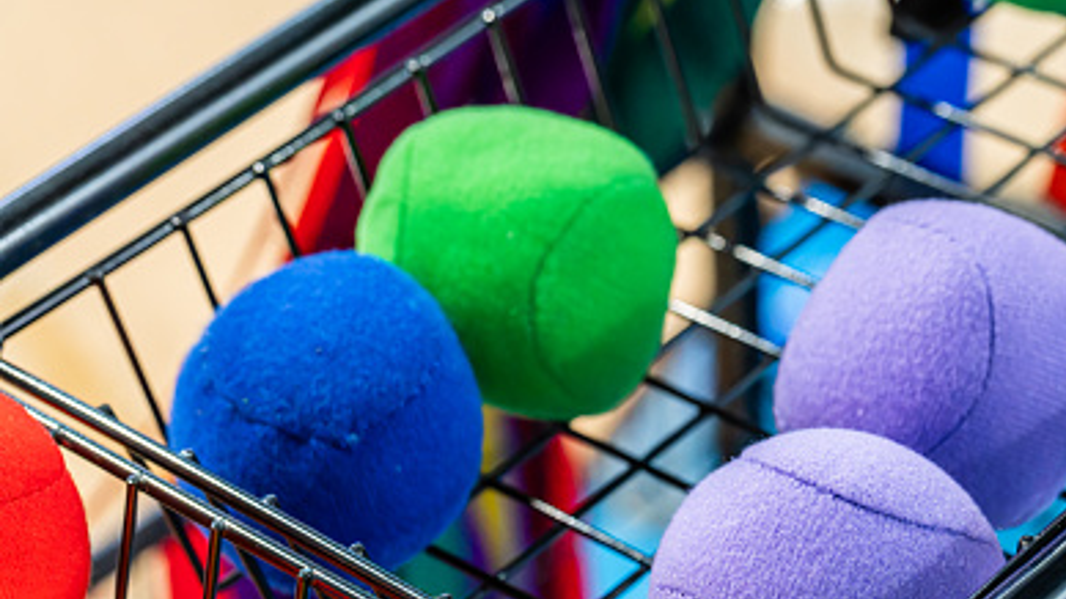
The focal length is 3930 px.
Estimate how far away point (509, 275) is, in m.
0.812
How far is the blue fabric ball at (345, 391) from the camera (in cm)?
77.7
